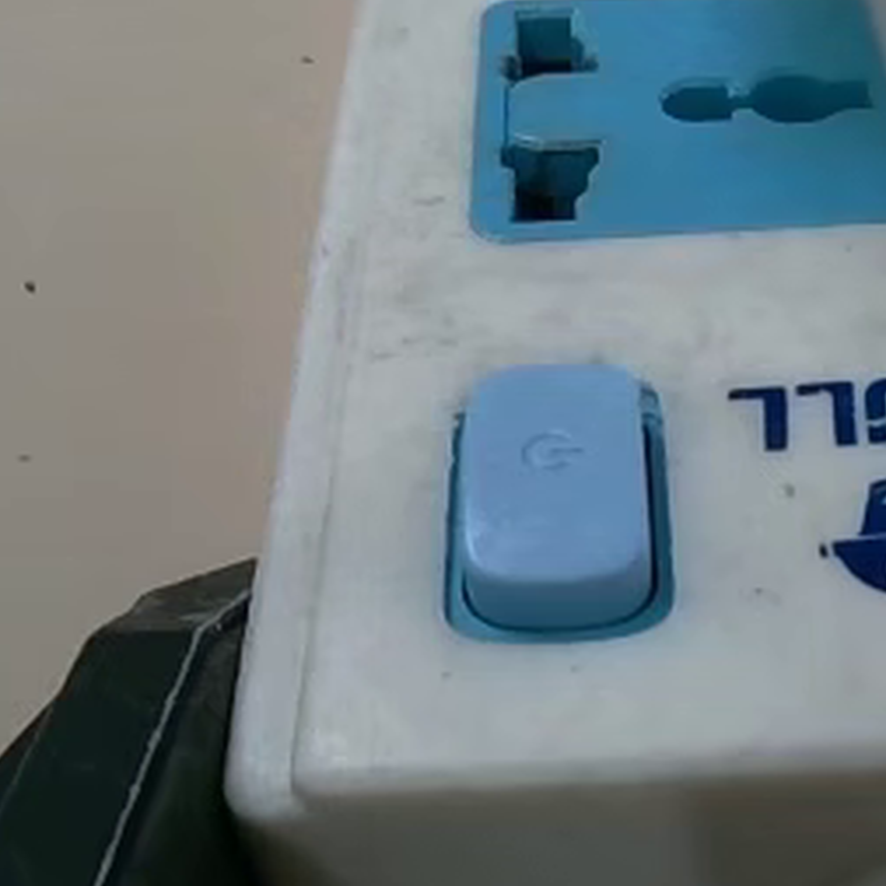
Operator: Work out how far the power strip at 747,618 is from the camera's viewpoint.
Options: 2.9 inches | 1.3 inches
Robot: 2.9 inches
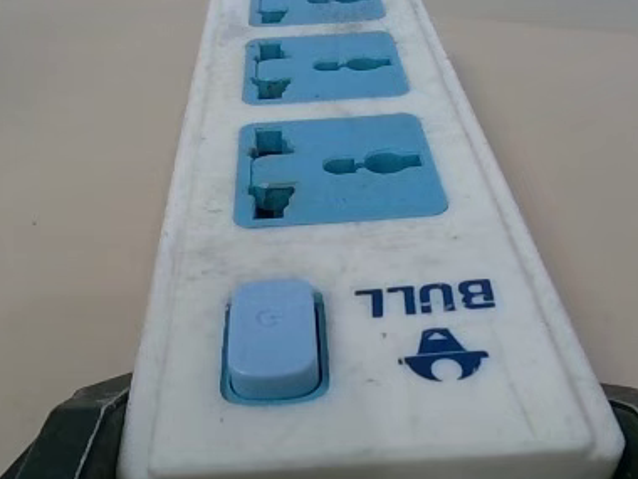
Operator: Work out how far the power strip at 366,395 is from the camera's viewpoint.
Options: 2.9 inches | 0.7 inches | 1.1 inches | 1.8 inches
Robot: 2.9 inches
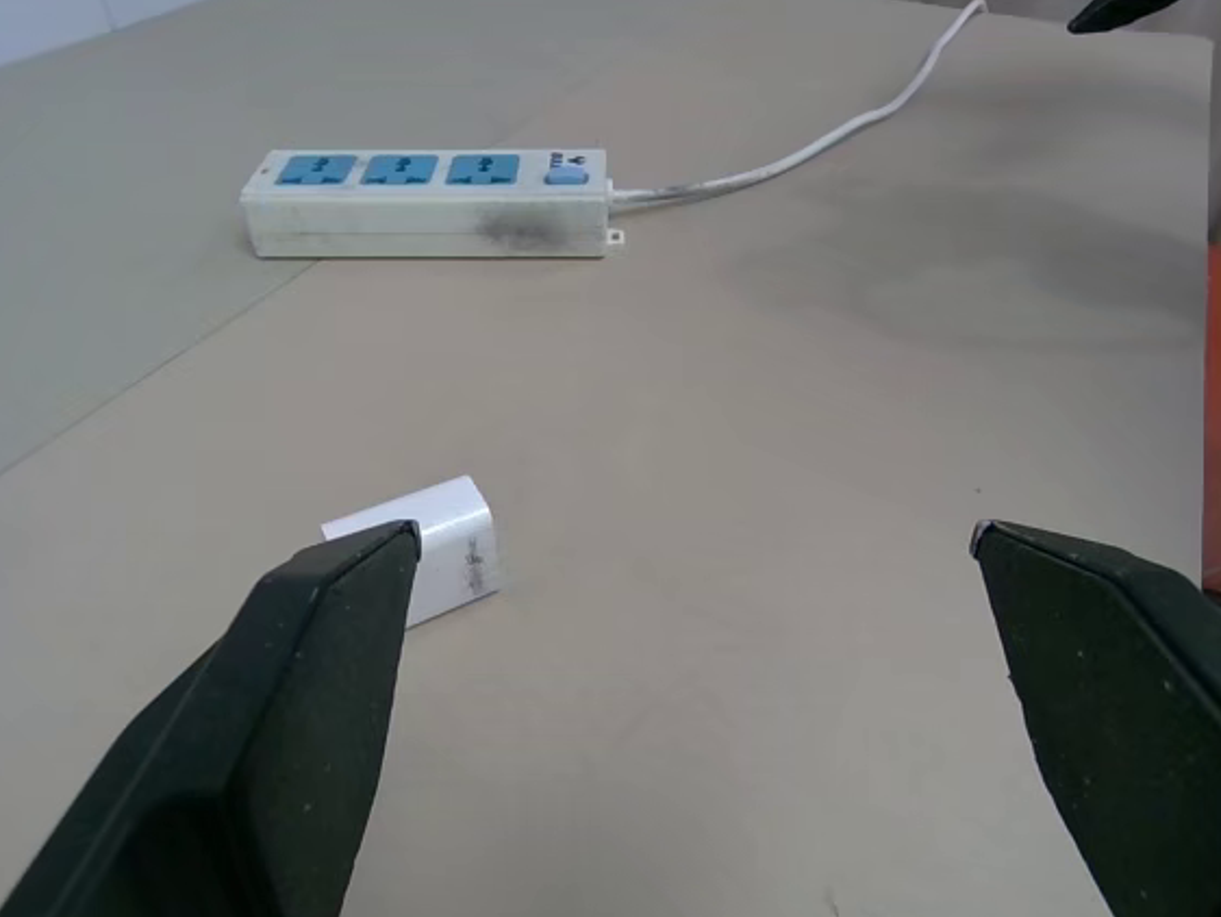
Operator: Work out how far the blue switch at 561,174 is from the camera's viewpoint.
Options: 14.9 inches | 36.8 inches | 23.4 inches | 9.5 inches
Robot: 14.9 inches
